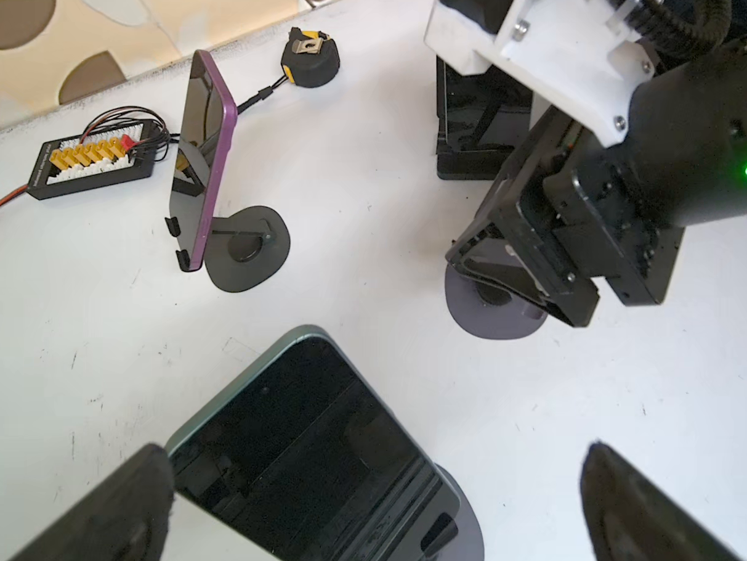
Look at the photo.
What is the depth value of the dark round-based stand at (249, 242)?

15.3 inches.

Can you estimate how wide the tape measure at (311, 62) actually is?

2.6 inches.

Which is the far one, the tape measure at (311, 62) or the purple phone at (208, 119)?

The tape measure.

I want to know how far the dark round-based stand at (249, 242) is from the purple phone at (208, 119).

5.6 inches.

